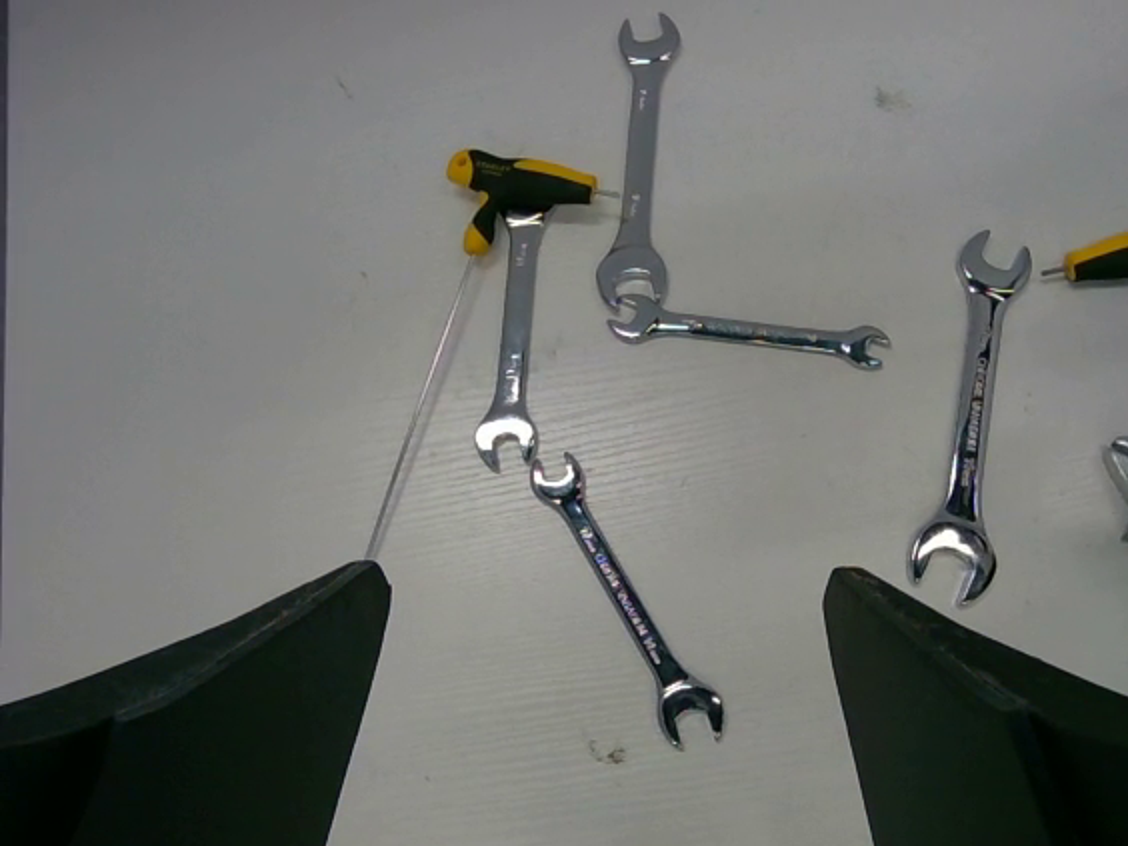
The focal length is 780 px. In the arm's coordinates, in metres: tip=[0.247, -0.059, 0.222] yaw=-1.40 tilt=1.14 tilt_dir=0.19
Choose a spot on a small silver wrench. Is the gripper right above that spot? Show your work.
Small silver wrench: pixel (629, 609)
Spot straight below the gripper: (637, 648)
Error right in the image ≈ -0.004 m
Error up in the image ≈ 0.018 m
Image right, in the arm's axes = (cos(yaw), sin(yaw)) = (cos(-1.40), sin(-1.40)) = (0.170, -0.985)
Image up, in the arm's axes = (-sin(yaw), cos(yaw)) = (0.985, 0.170)
Move = error right × image right + error up × image up = -0.004 × (0.170, -0.985) + 0.018 × (0.985, 0.170) = (0.017, 0.007) m
Goal = tip + move = (0.247, -0.059) + (0.017, 0.007) = (0.264, -0.052) m
Length of the move = √(0.017² + 0.007²) = 0.018 m
Lined up (within 0.02 m)? 0.018 < 0.02, so yes
